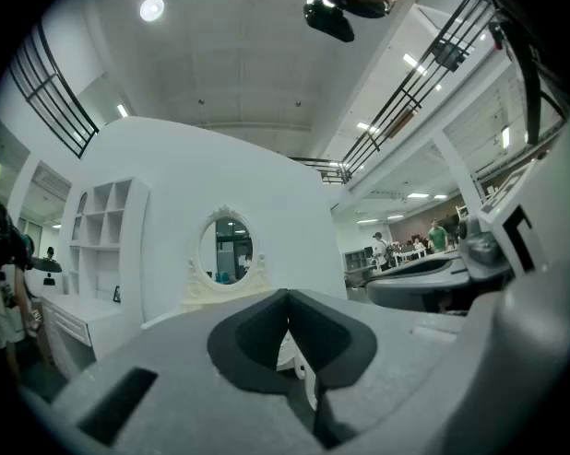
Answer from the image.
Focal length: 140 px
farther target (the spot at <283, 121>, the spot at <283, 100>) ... the spot at <283, 121>
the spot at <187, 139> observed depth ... 133 centimetres
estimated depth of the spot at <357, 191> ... 355 centimetres
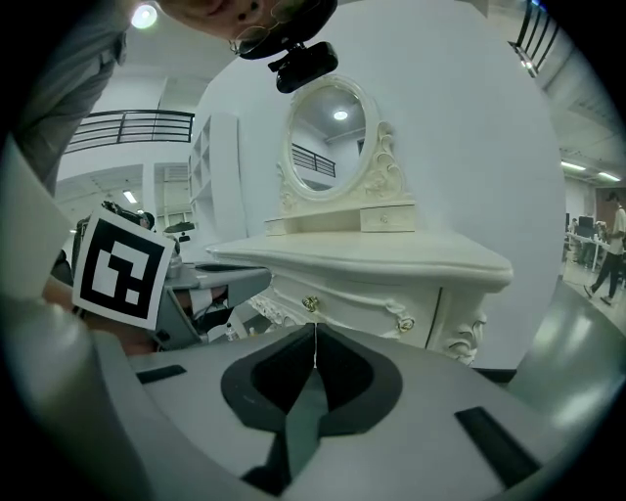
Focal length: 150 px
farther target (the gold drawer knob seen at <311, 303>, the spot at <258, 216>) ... the spot at <258, 216>
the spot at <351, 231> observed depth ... 57 centimetres
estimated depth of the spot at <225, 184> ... 101 centimetres
